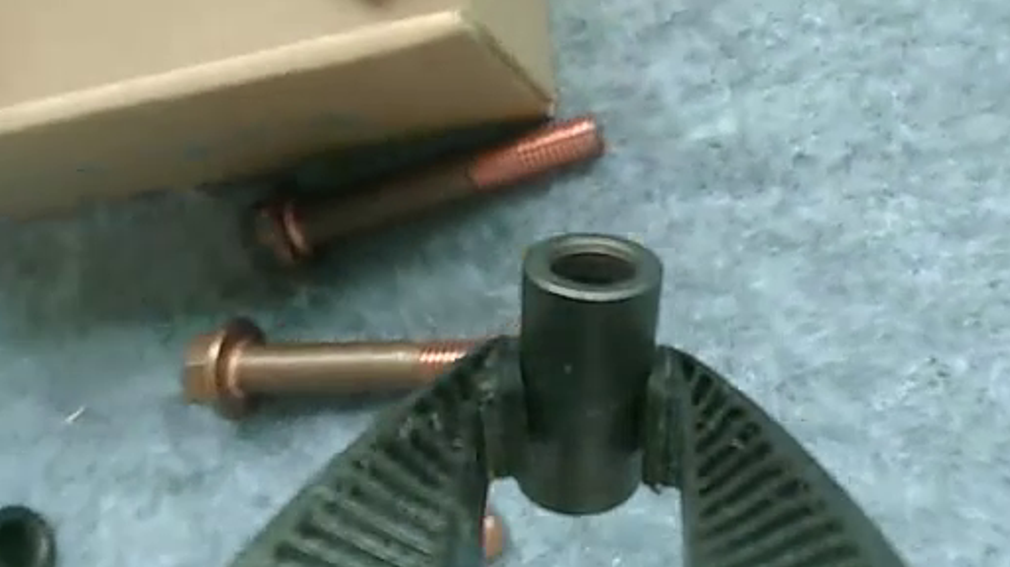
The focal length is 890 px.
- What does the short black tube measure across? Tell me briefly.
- About 1.7 cm across.
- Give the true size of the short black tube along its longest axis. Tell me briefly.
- 3.8 cm.
